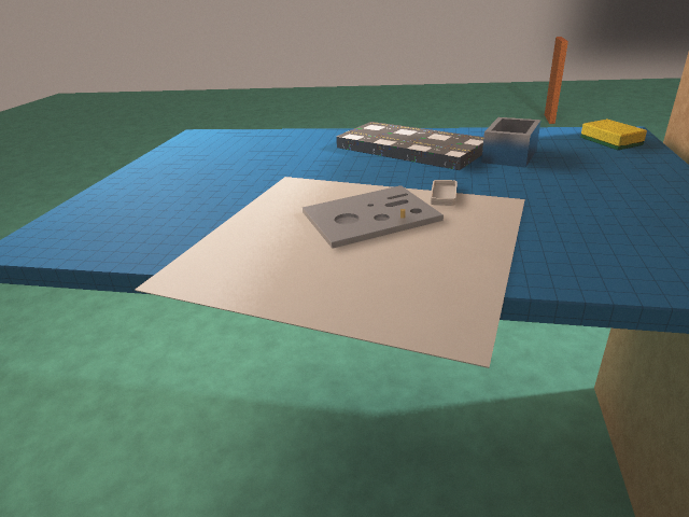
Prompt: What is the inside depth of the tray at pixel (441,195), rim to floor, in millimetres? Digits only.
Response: 8

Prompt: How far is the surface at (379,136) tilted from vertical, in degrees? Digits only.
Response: 90

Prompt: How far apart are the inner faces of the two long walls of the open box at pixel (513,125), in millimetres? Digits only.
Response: 55

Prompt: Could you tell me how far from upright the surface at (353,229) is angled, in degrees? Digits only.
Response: 88

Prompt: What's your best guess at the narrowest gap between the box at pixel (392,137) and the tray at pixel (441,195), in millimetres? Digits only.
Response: 72

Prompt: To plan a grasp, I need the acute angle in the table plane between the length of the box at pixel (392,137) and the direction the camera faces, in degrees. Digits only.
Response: 50

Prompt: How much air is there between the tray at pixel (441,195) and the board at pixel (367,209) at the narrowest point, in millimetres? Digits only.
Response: 13

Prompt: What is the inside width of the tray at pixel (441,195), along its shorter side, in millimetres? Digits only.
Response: 32

